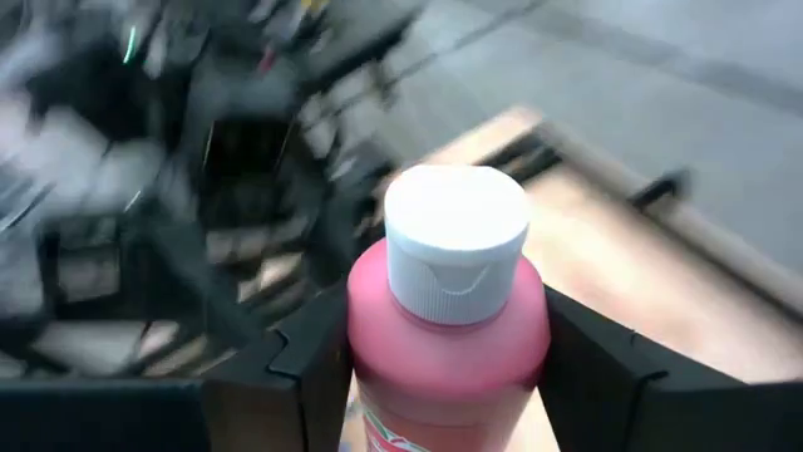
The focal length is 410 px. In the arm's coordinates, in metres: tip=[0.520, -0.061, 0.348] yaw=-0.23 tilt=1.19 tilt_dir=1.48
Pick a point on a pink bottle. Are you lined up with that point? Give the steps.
Pink bottle: at (449, 328)
Going straight down, the gripper lands at: (440, 297)
Gap right in the image ≈ 0.005 m
Gap up in the image ≈ -0.021 m
Image right, in the arm's axes = (cos(yaw), sin(yaw)) = (cos(-0.23), sin(-0.23)) = (0.974, -0.228)
Image up, in the arm's axes = (-sin(yaw), cos(yaw)) = (0.228, 0.974)
Move = gap right × image right + gap up × image up = 0.005 × (0.974, -0.228) + (-0.021) × (0.228, 0.974) = (0.000, -0.022) m
Goal = tip + move = (0.520, -0.061) + (0.000, -0.022) = (0.520, -0.083) m
Distance to move = √(0.000² + (-0.022)²) = 0.022 m
Lined up (within 0.02 m)? 0.022 ≥ 0.02, so no
